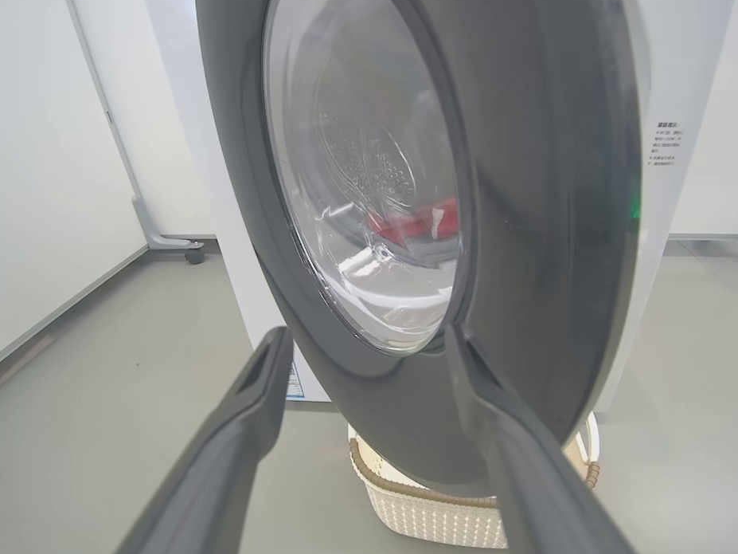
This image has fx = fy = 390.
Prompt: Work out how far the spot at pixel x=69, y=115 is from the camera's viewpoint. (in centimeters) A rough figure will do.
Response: 83 centimeters

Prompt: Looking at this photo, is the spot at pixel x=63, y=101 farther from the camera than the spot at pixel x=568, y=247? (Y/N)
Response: Y

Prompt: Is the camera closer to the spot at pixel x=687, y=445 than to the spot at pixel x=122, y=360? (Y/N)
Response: Y

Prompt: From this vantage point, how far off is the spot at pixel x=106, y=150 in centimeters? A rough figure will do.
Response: 94 centimeters

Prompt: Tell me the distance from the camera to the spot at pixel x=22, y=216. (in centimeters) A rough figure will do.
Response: 76 centimeters

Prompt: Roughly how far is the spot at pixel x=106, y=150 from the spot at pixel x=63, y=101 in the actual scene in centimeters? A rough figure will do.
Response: 14 centimeters

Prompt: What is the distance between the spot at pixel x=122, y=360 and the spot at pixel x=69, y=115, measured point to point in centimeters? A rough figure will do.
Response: 56 centimeters

